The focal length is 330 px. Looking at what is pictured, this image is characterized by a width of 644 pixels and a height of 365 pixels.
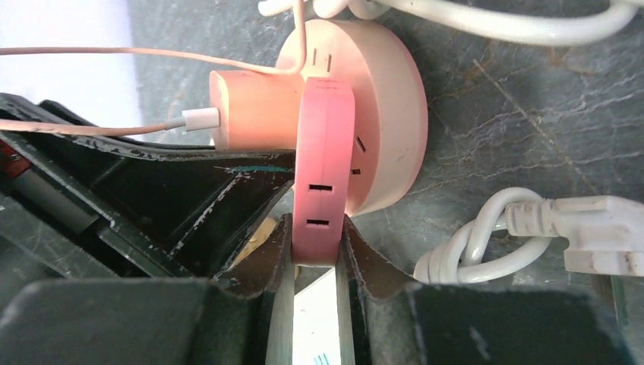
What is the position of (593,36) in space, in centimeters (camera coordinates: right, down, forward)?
(7.6, -4.1, 9.0)

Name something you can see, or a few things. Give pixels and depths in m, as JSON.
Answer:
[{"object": "darker pink plug", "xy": [325, 152], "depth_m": 0.101}, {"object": "charger plug", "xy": [254, 106], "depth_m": 0.151}, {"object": "socket", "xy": [390, 99], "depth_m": 0.129}]

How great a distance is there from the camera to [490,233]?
12.4cm

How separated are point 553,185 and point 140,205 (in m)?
0.161

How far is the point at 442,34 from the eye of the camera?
0.482ft

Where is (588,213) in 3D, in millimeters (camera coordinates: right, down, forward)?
(81, 9, 99)

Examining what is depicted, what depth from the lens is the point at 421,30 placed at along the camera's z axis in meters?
0.154

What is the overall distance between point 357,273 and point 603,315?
5.8 cm

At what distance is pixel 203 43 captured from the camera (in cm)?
34.7

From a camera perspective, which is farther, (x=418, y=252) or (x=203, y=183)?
(x=418, y=252)

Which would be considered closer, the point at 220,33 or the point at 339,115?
the point at 339,115

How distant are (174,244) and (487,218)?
4.95 inches

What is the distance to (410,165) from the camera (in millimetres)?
142

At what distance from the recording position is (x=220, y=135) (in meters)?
0.162

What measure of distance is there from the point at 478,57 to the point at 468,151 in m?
0.039

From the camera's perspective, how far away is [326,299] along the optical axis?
18.7cm

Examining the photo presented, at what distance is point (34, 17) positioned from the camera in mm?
547
